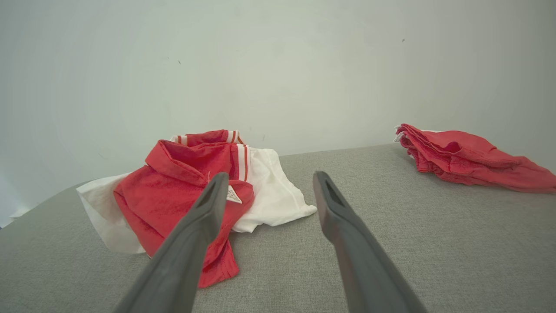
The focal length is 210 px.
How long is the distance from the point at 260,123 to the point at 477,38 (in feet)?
1.831

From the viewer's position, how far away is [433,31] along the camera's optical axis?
1.554 ft

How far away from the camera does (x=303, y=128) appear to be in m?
0.603

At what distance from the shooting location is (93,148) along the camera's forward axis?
2.309 feet

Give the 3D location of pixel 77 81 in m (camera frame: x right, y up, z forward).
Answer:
(-0.608, 0.272, 0.612)

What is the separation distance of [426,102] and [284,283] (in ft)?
1.897

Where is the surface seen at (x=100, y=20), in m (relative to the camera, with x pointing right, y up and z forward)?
(-0.472, 0.403, 0.535)

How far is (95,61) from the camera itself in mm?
581

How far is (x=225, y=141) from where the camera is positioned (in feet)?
1.005

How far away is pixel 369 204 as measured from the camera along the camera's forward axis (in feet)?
0.916

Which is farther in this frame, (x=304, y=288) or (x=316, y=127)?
(x=316, y=127)

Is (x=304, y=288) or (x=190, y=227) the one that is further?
(x=304, y=288)

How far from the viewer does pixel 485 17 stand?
1.470 ft

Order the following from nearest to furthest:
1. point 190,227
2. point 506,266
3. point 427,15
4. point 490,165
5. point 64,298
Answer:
point 190,227 → point 506,266 → point 64,298 → point 490,165 → point 427,15

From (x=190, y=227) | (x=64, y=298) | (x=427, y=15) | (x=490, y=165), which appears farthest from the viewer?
(x=427, y=15)

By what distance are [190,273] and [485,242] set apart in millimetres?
280

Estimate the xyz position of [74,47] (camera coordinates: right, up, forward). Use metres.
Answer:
(-0.581, 0.354, 0.571)

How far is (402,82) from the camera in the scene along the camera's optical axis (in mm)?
526

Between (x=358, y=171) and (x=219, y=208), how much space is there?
312 mm

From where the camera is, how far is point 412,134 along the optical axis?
0.347 m

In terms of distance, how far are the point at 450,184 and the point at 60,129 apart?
1.071 metres

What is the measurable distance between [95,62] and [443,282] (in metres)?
0.884

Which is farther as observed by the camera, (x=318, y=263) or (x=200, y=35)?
(x=200, y=35)
